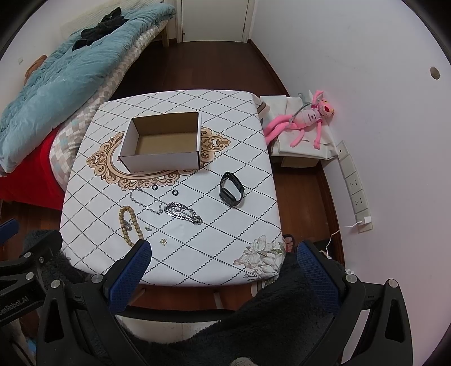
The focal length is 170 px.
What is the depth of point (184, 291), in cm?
64.9
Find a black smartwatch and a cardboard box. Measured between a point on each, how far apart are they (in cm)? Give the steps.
Black smartwatch: pixel (226, 196), depth ≈ 34.5 cm
Cardboard box: pixel (157, 142), depth ≈ 41.2 cm
Offset across the image ≈ 22.1 cm
Depth offset = 41.2 - 34.5 = 6.7 cm
Total distance = √(offset across the image² + depth offset²) = √(22.1² + 6.7²) = 23.1 cm
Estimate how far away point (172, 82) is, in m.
1.185
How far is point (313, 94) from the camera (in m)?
0.819
